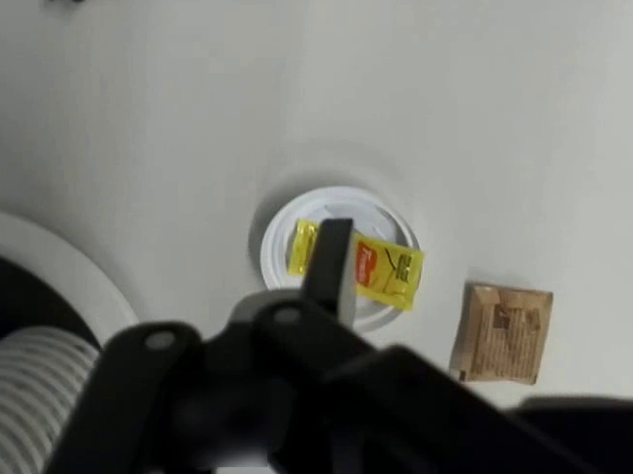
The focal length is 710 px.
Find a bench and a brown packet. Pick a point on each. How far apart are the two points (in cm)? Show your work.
Bench: pixel (587, 84), depth ≈ 37.8 cm
Brown packet: pixel (509, 334), depth ≈ 41.4 cm
Difference across the image ≈ 14.7 cm
Depth difference = 41.4 - 37.8 = 3.6 cm
Straight-line distance = √(difference across the image² + depth difference²) = √(14.7² + 3.6²) = 15.1 cm
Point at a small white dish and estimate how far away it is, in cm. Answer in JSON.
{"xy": [347, 201], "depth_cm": 39.7}
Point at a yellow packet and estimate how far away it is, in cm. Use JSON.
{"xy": [394, 270], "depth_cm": 39.9}
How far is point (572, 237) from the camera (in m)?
0.40
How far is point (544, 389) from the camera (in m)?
0.42
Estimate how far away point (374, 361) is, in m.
0.09
